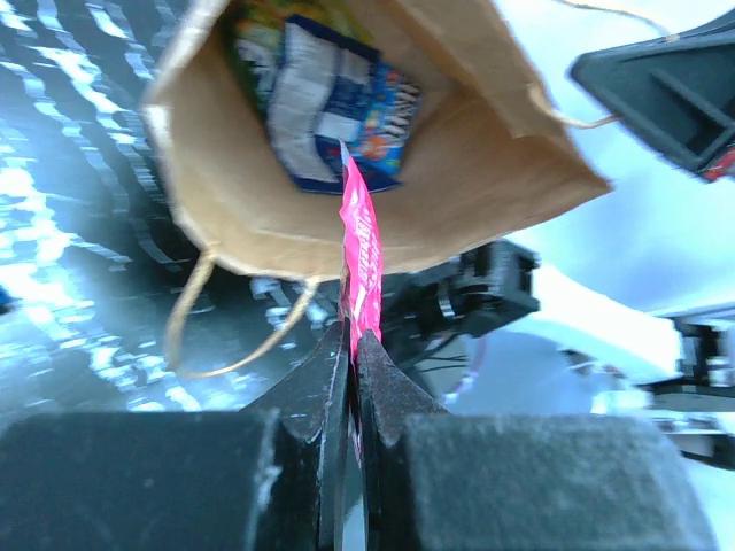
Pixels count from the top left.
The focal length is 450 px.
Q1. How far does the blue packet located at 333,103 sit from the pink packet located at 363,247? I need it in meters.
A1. approx 0.365 m

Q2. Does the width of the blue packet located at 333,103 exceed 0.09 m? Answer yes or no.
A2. Yes.

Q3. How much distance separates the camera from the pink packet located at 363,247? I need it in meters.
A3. 0.141 m from the camera.

